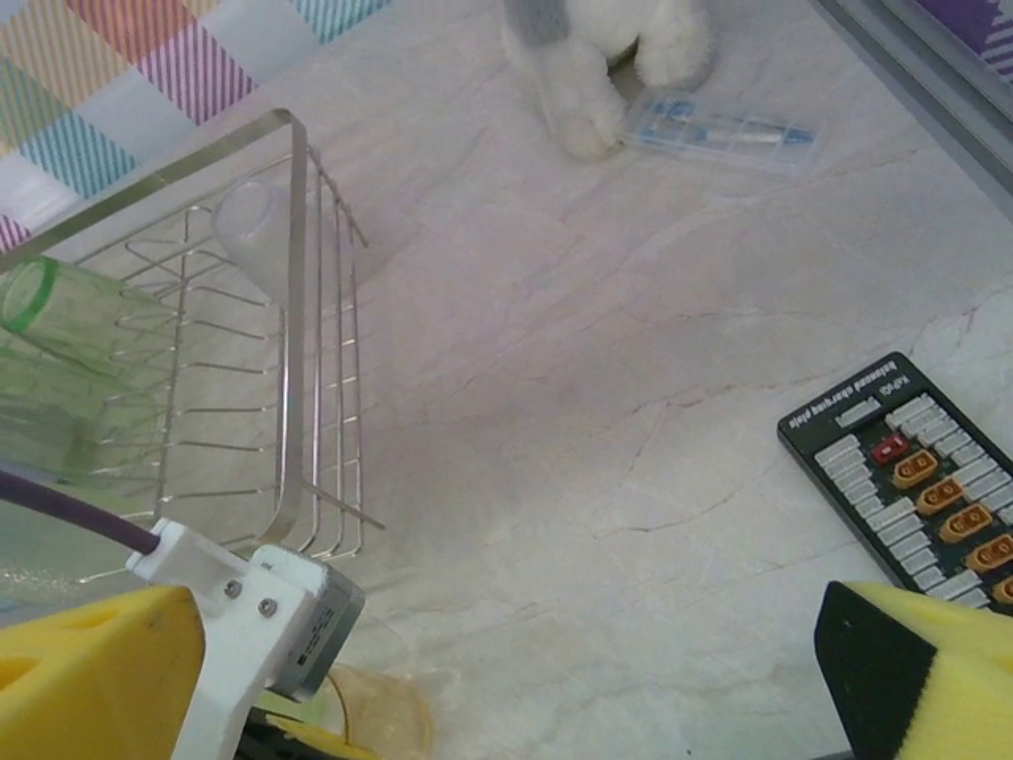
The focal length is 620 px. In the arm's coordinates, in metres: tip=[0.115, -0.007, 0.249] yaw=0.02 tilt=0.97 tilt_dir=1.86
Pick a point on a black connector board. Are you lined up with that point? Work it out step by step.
Black connector board: pixel (926, 475)
Spot straight below the gripper: (698, 663)
Error right in the image ≈ 0.110 m
Error up in the image ≈ 0.072 m
Image right, in the arm's axes = (cos(yaw), sin(yaw)) = (cos(0.02), sin(0.02)) = (1.000, 0.020)
Image up, in the arm's axes = (-sin(yaw), cos(yaw)) = (-0.020, 1.000)
Move = error right · image right + error up · image up = 0.110 · (1.000, 0.020) + 0.072 · (-0.020, 1.000) = (0.109, 0.074) m
Goal = tip + move = (0.115, -0.007) + (0.109, 0.074) = (0.224, 0.067) m
Distance to move = √(0.109² + 0.074²) = 0.132 m
Lined up (within 0.02 m)? 0.132 ≥ 0.02, so no
